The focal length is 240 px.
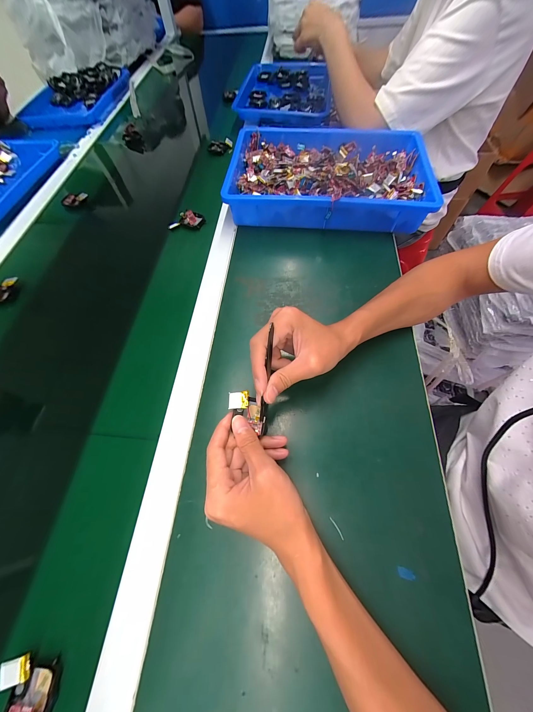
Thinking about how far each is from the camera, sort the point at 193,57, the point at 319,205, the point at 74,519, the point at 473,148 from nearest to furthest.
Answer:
the point at 74,519
the point at 319,205
the point at 473,148
the point at 193,57

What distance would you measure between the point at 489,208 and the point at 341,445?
6.123 feet

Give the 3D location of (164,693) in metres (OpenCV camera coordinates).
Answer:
(-0.089, 0.294, 0.208)

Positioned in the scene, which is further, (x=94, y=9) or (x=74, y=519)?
(x=94, y=9)

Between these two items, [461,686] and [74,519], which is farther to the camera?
[74,519]

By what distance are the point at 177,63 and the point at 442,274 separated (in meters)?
1.267

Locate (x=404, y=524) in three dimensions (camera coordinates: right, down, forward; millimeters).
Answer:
(147, 179, 255)

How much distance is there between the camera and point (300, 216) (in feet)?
1.403

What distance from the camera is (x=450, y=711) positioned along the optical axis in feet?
0.616

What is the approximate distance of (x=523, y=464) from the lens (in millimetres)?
270

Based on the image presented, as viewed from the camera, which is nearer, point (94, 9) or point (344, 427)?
point (344, 427)

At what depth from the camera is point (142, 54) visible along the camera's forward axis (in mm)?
847

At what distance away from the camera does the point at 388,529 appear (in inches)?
10.01

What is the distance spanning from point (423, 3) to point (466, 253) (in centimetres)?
74.2

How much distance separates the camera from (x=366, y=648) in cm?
18.2

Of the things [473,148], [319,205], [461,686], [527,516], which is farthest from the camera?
[473,148]

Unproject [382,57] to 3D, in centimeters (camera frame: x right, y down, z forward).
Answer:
(34.4, -88.7, 71.0)

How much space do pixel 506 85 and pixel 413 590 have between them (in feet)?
2.936

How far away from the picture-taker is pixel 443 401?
71.3cm

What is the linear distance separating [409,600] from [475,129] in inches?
36.30

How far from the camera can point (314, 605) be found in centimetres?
18.8

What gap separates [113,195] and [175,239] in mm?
1961

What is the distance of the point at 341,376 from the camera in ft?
1.072
